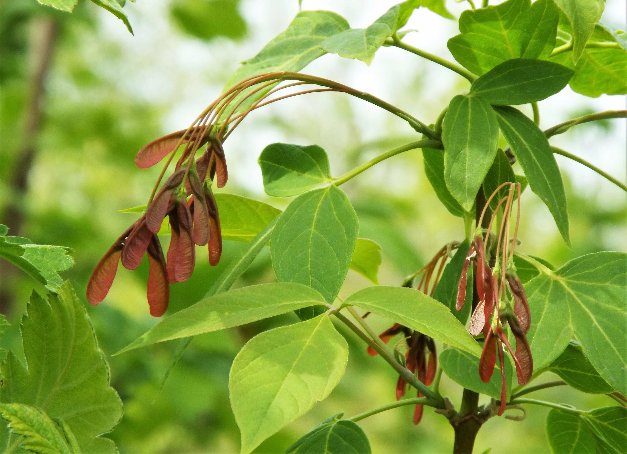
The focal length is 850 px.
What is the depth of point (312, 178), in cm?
30.2
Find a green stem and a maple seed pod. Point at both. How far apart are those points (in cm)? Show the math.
Green stem: pixel (353, 93), depth ≈ 28.7 cm
Maple seed pod: pixel (106, 270), depth ≈ 27.1 cm
Difference in the image plane ≈ 9.9 cm
Depth difference = 28.7 - 27.1 = 1.6 cm
Distance = √(difference in the image plane² + depth difference²) = √(9.9² + 1.6²) = 10.0 cm
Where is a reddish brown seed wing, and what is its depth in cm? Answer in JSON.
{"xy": [184, 245], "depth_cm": 26.4}
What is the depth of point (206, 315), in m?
0.244
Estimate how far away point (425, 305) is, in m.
0.246
